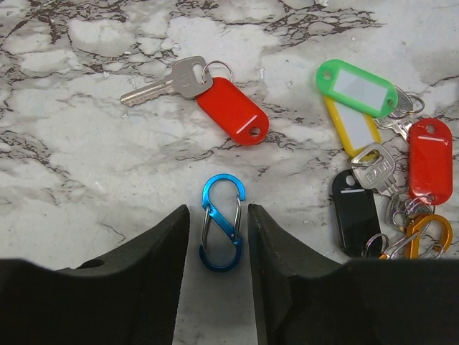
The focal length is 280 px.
Q: Hey, how would you shift the silver key at (374,175) so it ends up where the red-tagged key at (230,108) is? Use the camera's left/right, up/down and forward/back. (Unit: millimetres) Positive means right and down and forward.
A: [-78, -36, -1]
Q: For moving the silver key at (374,175) to the green tag, state the direction in the image: up or down.
A: up
Q: Which is it in the photo: is the red-tagged key at (230,108) to the left or to the right of the green tag?
A: left
Q: Will moving the gripper forward by 20mm overshoot the green tag at the fingertips? Answer yes or no.
A: No
